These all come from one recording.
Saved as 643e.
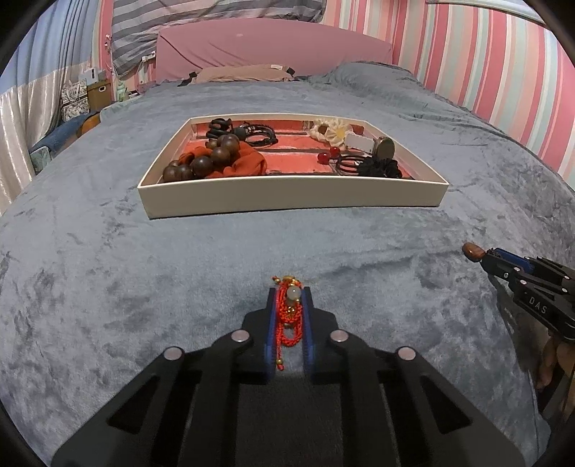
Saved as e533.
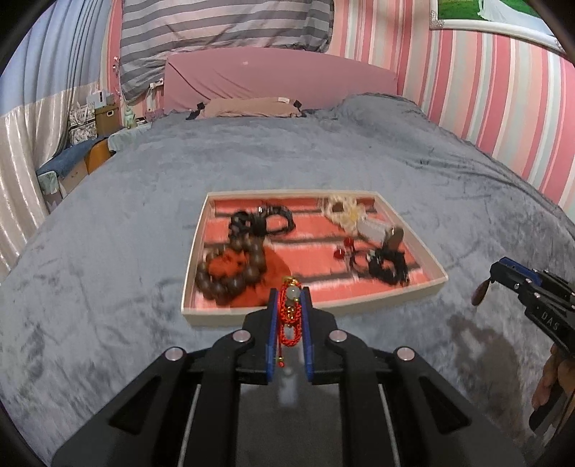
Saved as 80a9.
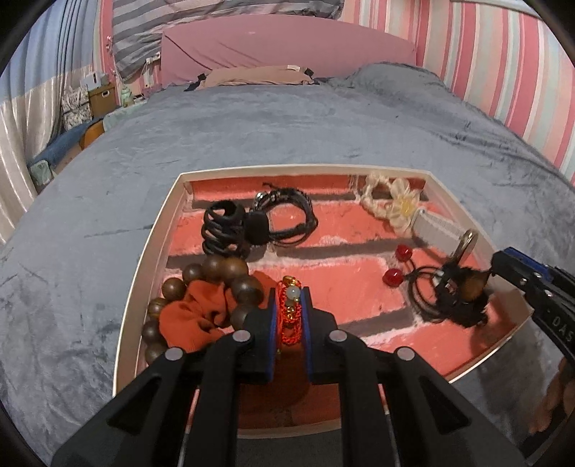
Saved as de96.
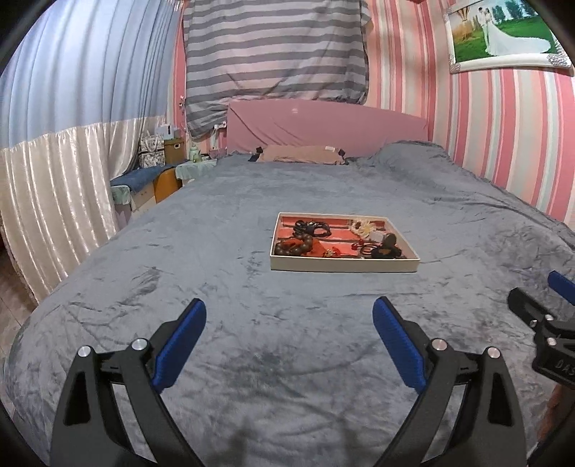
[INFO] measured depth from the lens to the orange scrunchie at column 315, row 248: 49 centimeters
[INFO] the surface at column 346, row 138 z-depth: 185 centimeters
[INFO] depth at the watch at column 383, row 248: 51 centimeters
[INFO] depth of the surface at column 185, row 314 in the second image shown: 19 centimeters
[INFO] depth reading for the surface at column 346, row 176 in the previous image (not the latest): 26 centimeters
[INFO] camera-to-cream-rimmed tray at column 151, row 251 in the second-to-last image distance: 15 centimeters
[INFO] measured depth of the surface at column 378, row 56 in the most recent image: 153 centimeters
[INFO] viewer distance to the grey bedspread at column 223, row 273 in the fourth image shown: 43 centimeters
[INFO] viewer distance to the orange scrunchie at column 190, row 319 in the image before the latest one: 11 centimeters
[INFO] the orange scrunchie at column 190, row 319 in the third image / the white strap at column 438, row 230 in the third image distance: 22 centimeters
